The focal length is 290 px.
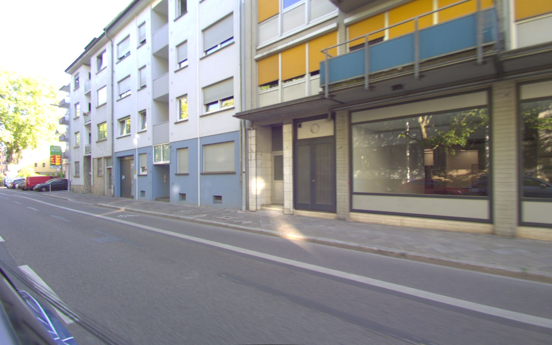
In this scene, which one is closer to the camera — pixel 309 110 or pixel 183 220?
pixel 309 110

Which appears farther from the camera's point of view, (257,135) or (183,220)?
(257,135)

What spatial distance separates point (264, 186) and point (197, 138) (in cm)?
472

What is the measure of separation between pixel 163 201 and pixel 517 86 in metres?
16.8

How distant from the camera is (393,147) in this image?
11725mm

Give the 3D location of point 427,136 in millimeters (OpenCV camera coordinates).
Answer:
(7906, -1741, 14535)

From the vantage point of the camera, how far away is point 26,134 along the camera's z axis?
6602cm

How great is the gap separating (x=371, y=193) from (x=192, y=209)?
8290mm

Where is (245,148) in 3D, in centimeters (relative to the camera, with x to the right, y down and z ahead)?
(-105, -92, 1164)

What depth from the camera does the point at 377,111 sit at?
331 inches

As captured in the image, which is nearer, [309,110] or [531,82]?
[531,82]

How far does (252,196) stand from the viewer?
11641 millimetres

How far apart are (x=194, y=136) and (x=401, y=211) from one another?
34.1 ft

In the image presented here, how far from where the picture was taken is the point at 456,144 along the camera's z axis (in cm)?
1820

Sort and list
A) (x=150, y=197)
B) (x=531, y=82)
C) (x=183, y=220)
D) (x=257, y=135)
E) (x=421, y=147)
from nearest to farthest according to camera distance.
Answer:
(x=531, y=82)
(x=183, y=220)
(x=257, y=135)
(x=421, y=147)
(x=150, y=197)

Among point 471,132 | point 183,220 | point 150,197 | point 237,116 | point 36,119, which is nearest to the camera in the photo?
point 183,220

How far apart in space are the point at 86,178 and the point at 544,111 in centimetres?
3173

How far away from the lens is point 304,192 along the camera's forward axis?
1011 centimetres

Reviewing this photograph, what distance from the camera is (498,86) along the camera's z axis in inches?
256

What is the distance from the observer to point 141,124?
19.2m

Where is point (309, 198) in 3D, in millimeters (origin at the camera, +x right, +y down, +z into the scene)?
(1295, 912, 9952)

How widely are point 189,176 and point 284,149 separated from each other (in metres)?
5.82

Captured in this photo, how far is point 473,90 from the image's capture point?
270 inches
